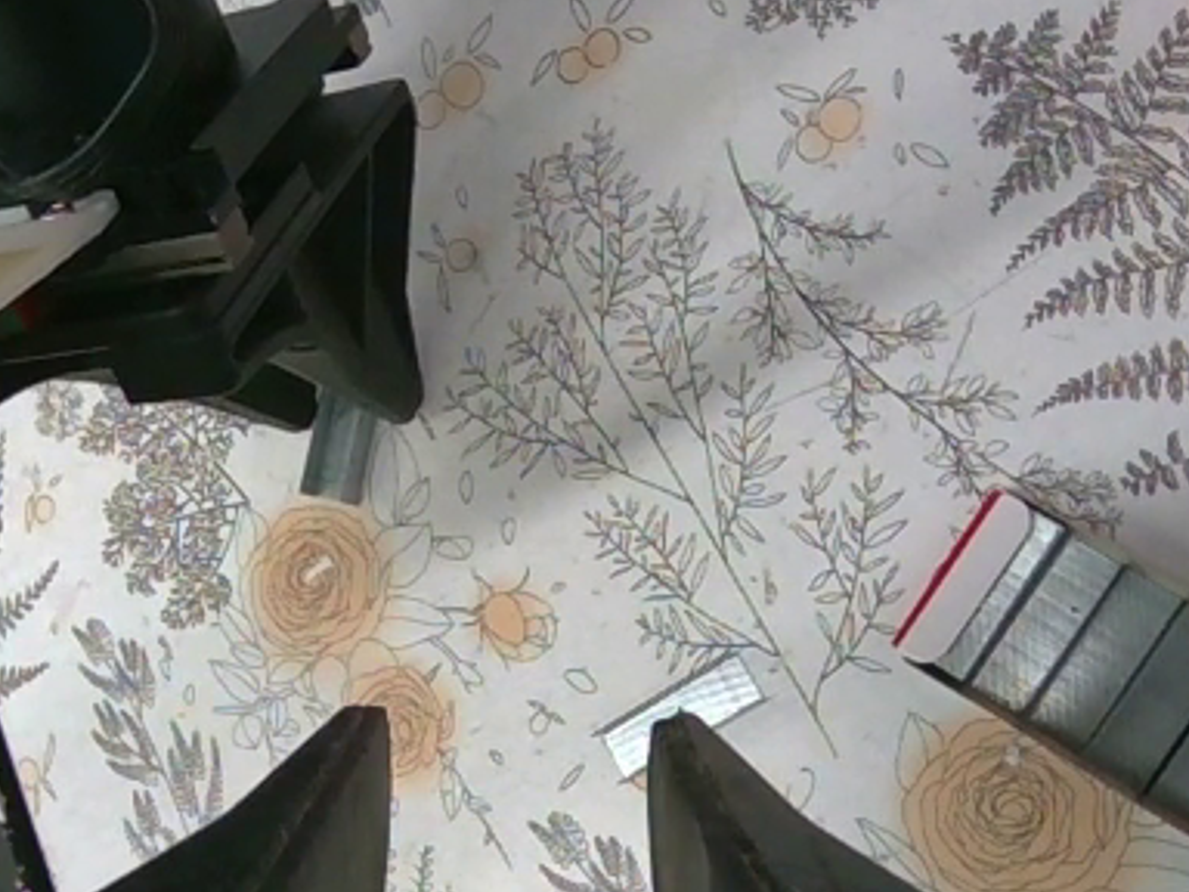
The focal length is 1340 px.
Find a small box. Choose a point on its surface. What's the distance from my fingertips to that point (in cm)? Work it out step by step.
Where the fingertips would meet: pixel (516, 744), depth ≈ 14.9 cm
Small box: pixel (1171, 701), depth ≈ 25.5 cm
Ahead = object depth - fingertip depth = 25.5 - 14.9 = 10.6 cm
Right of the fingertips ≈ 12.5 cm
Down from the fingertips ≈ 0.5 cm
Total distance = √(ahead² + right² + down²) = √(10.6² + 12.5² + 0.5²) = 16.4 cm
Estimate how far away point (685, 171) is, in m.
0.307
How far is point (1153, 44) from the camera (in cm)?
27.0
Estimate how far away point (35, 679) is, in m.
0.370
